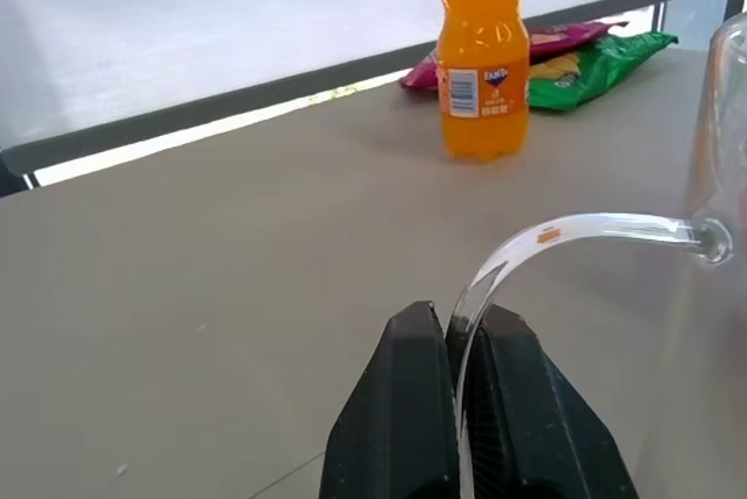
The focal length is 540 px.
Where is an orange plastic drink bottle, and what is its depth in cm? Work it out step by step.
Position in the image: (485, 71)
Edges: (437, 56), (528, 54)
Apparent span = sqrt((528 - 437)^2 + (56 - 54)^2) = 91 px
Physical span ≈ 5.8 cm
Distance = focal length * physical span / apparent span = 540 * 5.8 / 91 = 34.4 cm
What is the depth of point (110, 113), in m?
0.572
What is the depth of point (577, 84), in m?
0.437
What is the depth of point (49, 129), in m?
0.549
